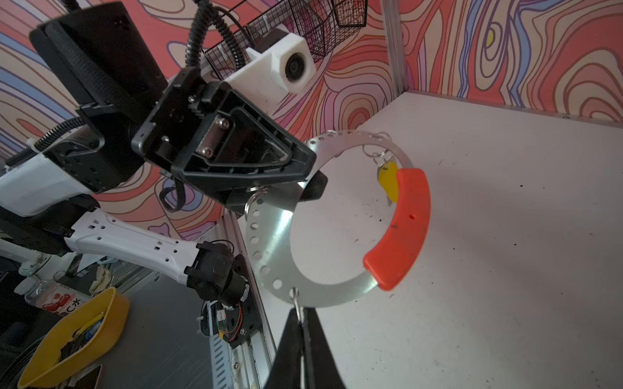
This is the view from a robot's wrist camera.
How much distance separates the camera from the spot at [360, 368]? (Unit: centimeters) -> Roughly 32.4 centimeters from the viewpoint.
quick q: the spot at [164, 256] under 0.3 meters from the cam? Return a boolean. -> False
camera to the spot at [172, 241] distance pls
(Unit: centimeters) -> It's 41.5 centimeters away.
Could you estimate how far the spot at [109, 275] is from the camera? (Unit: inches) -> Roughly 31.3 inches.
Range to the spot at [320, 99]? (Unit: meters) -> It's roughly 0.720 meters from the lens.
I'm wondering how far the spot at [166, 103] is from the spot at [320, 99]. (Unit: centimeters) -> Around 64.7 centimeters, point to point.
